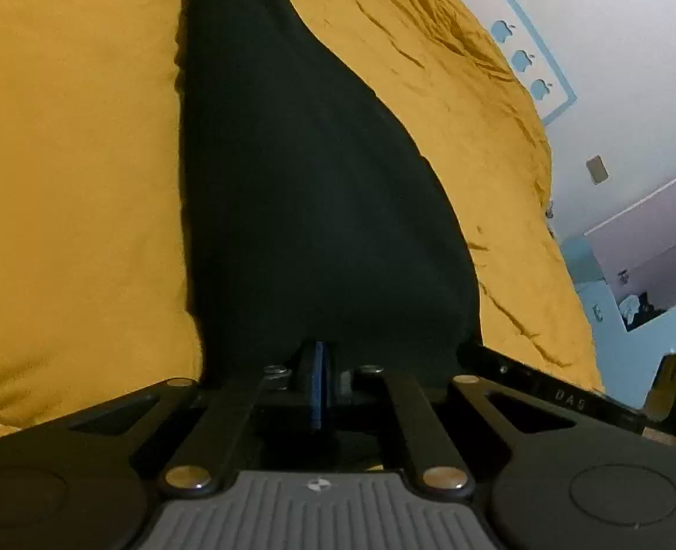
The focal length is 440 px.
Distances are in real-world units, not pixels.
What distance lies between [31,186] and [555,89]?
2.17 meters

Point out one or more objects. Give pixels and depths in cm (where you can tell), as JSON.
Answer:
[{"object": "black garment", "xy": [309, 184]}, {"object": "mustard-yellow bedspread", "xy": [11, 137], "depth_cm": 9.5}]

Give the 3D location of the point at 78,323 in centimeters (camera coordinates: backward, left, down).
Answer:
(-9.5, 6.4, 1.3)

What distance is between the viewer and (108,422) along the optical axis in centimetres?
7.6

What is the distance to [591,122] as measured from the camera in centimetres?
185.5

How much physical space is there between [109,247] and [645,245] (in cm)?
237.7

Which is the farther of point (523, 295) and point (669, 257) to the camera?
point (669, 257)

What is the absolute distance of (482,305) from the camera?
46.5 cm

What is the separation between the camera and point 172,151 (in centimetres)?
16.3

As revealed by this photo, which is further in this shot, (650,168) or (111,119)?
(650,168)

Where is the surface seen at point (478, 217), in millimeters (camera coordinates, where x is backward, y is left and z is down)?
(-620, -208, -82)

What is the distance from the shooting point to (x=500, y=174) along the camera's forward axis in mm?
1058

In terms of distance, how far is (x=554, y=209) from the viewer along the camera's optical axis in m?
2.24

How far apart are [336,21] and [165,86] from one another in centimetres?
47.3

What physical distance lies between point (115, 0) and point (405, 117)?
1.469 feet

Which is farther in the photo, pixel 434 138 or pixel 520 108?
pixel 520 108

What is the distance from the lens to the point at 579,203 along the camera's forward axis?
2194 millimetres

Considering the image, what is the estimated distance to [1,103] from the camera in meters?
0.10
